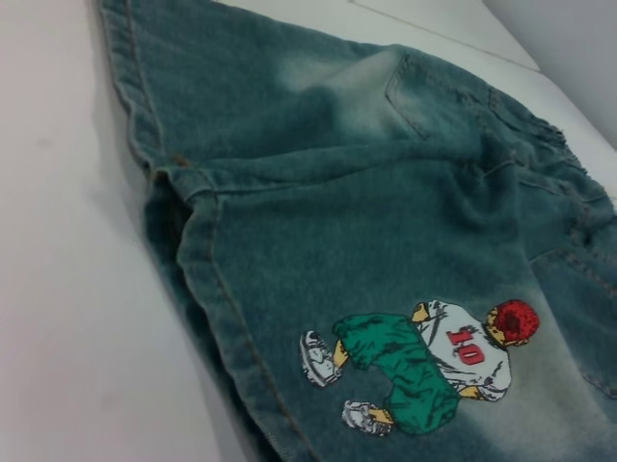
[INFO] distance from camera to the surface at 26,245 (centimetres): 21
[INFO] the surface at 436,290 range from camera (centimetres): 33
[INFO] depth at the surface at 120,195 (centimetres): 24
